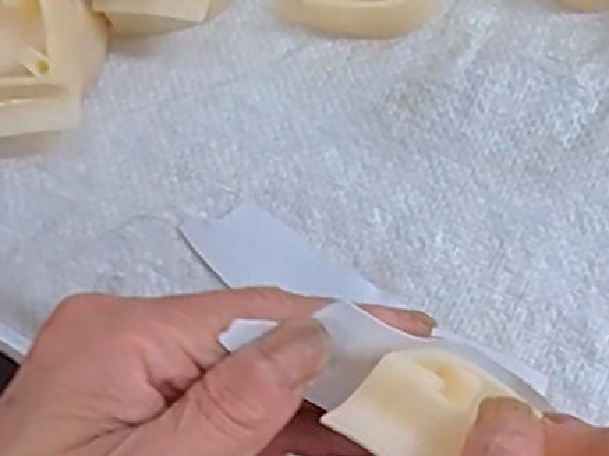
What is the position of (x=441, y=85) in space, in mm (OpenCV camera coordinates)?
(54, -56, 312)

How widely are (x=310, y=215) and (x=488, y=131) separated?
7.7 centimetres

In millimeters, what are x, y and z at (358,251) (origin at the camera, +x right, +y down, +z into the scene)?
(21, 9, 298)

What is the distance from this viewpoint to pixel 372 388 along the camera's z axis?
0.173m

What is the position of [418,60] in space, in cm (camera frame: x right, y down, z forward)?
(4.6, -6.7, 31.5)

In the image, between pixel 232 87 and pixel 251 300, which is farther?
pixel 232 87

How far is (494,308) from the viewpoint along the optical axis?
292 mm

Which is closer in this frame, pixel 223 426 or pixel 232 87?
pixel 223 426

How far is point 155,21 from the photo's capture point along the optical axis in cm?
32.5

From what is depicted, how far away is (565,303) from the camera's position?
0.954 ft

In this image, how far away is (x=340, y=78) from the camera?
0.316 metres

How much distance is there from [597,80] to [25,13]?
0.215 metres

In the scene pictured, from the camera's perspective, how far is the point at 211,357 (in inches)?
6.85

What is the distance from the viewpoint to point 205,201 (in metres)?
0.305

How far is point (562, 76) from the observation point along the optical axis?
0.312 m

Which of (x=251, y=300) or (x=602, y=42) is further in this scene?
(x=602, y=42)

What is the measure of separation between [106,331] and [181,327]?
1.6 centimetres

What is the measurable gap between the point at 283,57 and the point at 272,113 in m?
0.024

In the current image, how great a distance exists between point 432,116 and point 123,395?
18.6 centimetres

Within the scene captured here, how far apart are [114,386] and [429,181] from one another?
0.173m

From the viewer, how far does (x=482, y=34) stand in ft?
1.039
